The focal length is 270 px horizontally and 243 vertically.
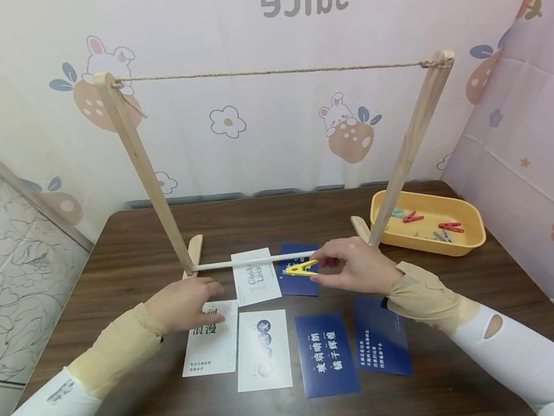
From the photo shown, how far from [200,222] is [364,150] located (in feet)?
1.63

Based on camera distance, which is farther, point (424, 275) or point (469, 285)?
point (469, 285)

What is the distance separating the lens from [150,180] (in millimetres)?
420

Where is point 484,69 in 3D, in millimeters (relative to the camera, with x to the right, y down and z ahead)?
(427, -317, 542)

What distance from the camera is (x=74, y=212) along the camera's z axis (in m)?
0.64

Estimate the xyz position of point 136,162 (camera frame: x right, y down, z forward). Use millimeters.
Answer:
(-193, -70, 377)

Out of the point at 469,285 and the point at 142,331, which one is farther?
the point at 469,285

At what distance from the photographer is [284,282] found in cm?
59.1

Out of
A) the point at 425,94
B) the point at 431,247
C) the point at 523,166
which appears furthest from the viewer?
the point at 431,247

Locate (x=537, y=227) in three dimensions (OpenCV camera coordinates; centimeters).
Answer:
(51.8, 4.2, 51.8)

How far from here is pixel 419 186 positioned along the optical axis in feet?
2.83

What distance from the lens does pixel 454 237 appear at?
2.093ft

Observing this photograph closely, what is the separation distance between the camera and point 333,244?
1.330 feet

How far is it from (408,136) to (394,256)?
358 mm

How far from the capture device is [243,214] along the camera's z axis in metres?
0.75

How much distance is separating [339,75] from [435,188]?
0.51m

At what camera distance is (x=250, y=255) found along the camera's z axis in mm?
654

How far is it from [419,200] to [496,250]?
0.21 meters

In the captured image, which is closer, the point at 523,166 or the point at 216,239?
the point at 523,166

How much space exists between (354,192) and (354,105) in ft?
0.95

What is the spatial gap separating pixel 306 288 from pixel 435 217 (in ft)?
1.33

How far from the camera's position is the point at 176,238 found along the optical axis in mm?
520

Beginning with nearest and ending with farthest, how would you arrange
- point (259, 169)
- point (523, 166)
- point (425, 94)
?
point (425, 94) < point (523, 166) < point (259, 169)
